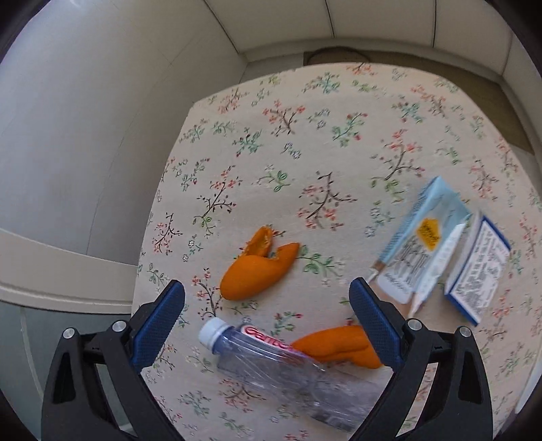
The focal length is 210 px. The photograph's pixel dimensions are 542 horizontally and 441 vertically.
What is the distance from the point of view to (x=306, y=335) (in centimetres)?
16.5

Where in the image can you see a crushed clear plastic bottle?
[288,370]

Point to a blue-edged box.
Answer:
(481,268)

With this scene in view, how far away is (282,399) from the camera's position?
0.152m

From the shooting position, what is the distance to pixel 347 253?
0.172 m

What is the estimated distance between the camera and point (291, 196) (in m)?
0.199

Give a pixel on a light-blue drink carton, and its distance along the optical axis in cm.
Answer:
(420, 244), 12.7 cm

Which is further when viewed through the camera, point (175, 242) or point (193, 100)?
point (193, 100)

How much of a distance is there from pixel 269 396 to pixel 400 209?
21.9 centimetres

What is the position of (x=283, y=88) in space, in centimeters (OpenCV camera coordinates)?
(2.1, -17.9, 23.2)

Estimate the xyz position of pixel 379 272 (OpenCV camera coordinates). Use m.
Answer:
(0.081, 0.034, 0.131)

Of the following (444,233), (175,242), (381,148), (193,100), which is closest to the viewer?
(444,233)

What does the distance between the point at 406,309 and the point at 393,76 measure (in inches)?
10.81

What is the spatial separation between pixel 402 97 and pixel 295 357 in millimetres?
288

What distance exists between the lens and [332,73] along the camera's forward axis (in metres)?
0.214

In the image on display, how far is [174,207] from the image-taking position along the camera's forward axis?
25.6cm

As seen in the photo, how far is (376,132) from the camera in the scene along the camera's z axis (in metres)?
0.180

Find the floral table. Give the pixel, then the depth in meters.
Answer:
(305,142), 0.204 meters

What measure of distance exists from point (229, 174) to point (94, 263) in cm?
22.2

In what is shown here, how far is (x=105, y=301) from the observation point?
21.6cm

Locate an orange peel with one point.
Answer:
(256, 271)
